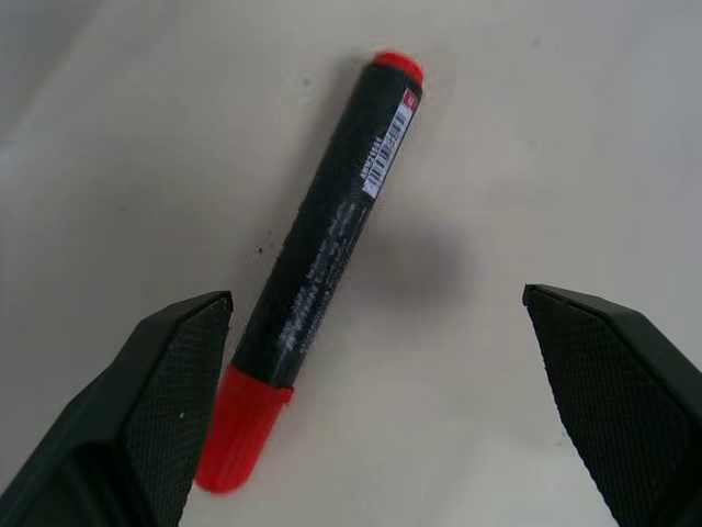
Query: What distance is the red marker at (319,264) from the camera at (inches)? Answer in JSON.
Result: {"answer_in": 4.5}
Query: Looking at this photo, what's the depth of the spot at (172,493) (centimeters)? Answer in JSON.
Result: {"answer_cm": 6.9}
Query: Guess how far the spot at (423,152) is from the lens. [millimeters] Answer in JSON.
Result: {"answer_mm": 128}
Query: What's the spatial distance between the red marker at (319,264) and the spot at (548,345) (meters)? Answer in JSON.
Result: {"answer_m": 0.058}
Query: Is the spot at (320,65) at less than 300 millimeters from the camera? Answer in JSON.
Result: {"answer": true}
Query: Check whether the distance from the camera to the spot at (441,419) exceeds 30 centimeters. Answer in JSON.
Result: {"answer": false}
